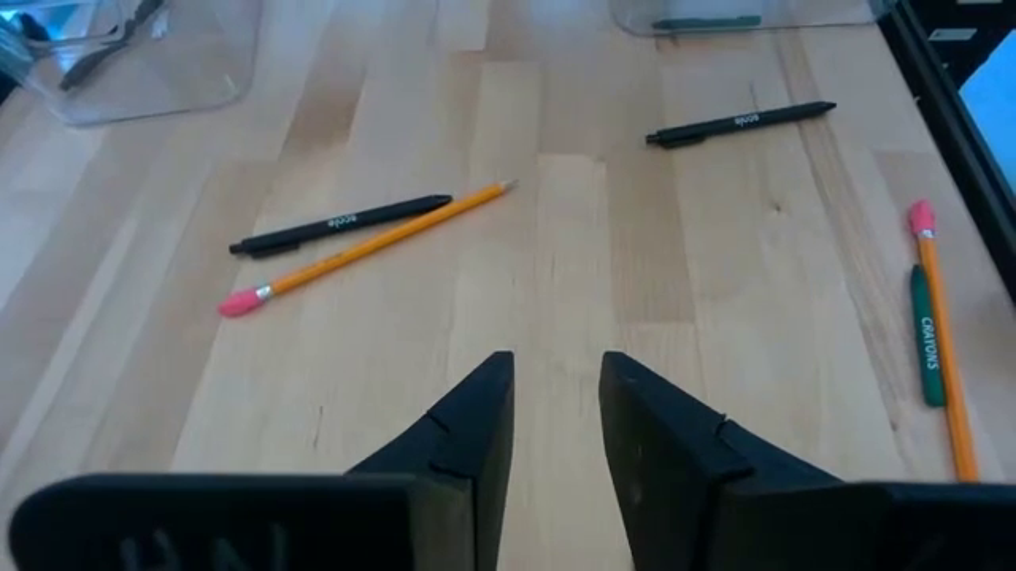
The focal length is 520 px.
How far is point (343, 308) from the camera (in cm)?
30.9
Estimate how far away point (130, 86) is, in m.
0.413
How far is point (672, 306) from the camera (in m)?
0.302
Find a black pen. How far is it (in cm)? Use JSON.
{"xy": [283, 240], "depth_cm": 32.8}
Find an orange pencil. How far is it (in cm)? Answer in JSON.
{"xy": [251, 298], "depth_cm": 30.8}
